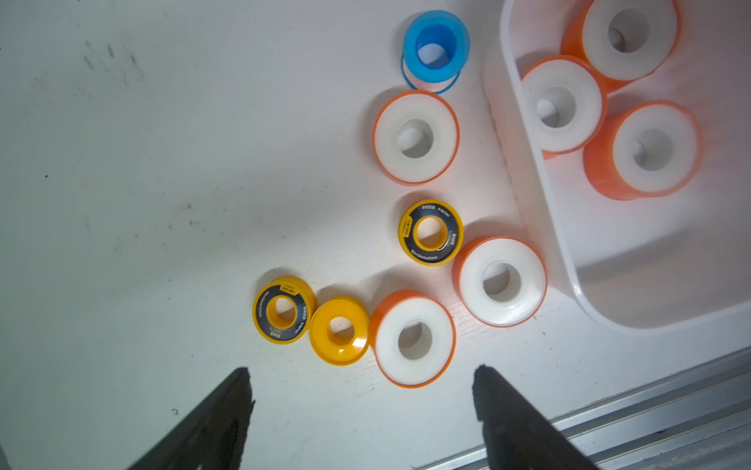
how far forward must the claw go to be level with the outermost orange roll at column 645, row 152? 156 millimetres forward.
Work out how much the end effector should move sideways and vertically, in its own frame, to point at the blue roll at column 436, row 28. Shift 54 millimetres right and 130 millimetres up.
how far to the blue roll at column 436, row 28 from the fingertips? My estimate: 247 millimetres.
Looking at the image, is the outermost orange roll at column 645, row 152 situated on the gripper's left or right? The answer is right.
